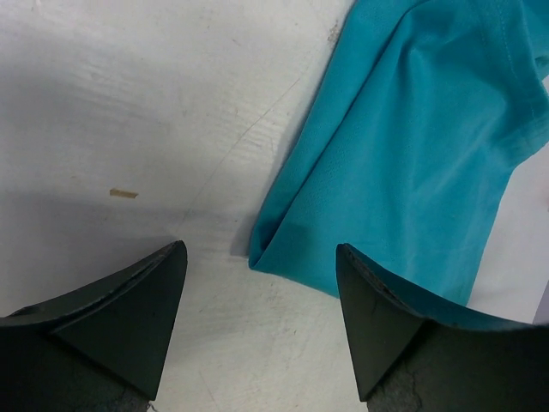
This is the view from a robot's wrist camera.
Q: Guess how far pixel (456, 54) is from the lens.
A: Approximately 20.0 cm
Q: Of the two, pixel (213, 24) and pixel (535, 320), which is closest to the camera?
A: Pixel (213, 24)
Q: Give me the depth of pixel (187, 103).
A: Approximately 13.9 cm
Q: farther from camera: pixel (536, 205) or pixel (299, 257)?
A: Pixel (536, 205)
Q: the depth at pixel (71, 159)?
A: Approximately 12.0 cm
